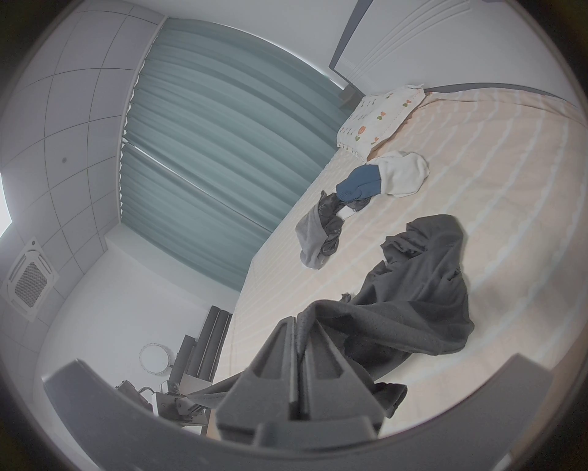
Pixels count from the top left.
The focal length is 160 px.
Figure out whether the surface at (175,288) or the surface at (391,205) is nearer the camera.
surface at (391,205)
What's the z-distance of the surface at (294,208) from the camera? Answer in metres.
1.42
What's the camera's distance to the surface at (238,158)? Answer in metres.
1.50
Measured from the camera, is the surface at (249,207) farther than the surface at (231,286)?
no
